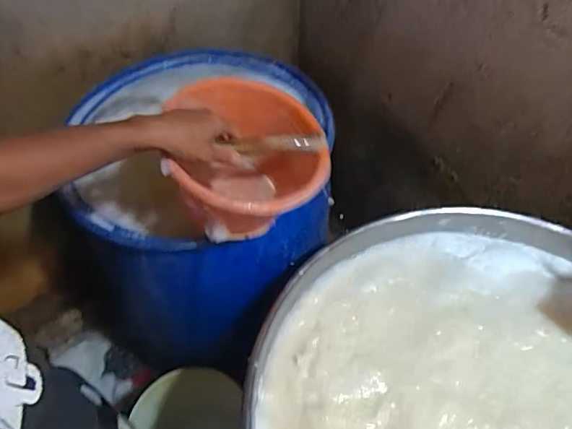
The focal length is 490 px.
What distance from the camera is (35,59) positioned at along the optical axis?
3.488ft

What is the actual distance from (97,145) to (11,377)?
30.7 centimetres

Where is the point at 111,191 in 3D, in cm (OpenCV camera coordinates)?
(-35.4, -4.8, 99.5)

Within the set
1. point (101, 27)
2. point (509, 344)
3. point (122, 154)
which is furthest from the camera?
point (101, 27)

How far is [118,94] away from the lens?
3.755 feet

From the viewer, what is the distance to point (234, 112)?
805mm

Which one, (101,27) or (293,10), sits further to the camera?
(293,10)

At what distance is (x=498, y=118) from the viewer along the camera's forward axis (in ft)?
3.58

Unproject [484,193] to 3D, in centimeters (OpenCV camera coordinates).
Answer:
(48.0, -5.2, 118.9)

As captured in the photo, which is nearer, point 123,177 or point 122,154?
point 122,154

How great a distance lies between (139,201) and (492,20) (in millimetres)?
807

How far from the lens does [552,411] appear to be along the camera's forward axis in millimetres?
809

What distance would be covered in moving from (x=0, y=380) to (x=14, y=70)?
89.0cm

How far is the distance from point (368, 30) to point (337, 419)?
97.1cm

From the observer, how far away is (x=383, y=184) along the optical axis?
5.015 feet

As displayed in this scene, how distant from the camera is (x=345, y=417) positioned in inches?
31.65

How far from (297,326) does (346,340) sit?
92 mm

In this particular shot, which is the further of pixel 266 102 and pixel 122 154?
pixel 266 102

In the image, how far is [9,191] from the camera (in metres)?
0.55

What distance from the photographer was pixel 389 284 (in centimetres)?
96.0

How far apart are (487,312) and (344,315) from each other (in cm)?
26.8

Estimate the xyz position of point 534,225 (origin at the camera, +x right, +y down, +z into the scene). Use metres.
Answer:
(0.491, 0.022, 0.972)

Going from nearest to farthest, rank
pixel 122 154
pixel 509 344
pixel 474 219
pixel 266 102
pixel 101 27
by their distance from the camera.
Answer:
1. pixel 122 154
2. pixel 266 102
3. pixel 509 344
4. pixel 474 219
5. pixel 101 27
